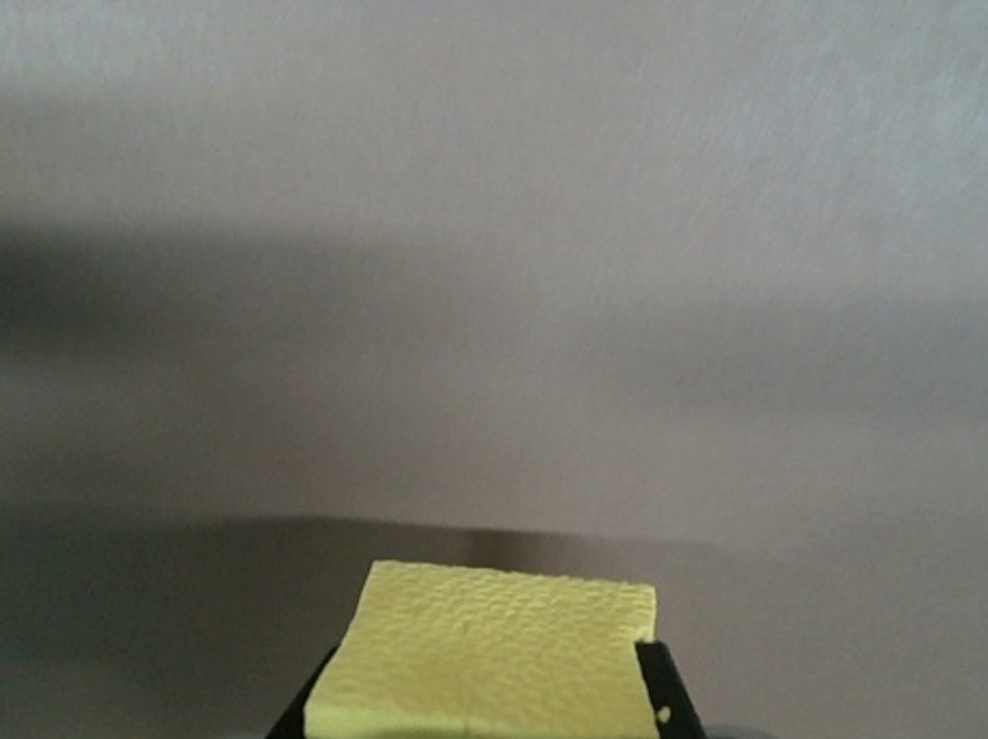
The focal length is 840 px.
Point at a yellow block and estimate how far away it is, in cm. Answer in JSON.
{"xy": [478, 720], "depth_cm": 12.5}
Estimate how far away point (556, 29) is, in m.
0.192
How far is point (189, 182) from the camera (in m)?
0.197
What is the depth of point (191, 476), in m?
0.212
